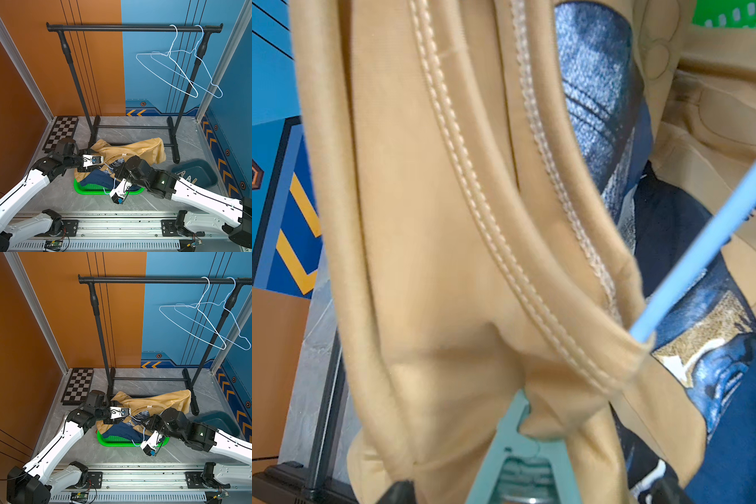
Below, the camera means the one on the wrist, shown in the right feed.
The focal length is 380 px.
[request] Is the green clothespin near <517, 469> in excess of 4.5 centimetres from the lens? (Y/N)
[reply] Y
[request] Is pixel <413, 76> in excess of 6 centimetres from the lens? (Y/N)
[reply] Y
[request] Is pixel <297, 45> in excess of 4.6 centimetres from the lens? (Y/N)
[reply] Y
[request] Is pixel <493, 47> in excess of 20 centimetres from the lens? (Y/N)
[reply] N
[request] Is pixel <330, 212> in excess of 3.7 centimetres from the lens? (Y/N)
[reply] Y
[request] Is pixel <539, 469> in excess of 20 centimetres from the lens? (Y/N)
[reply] N
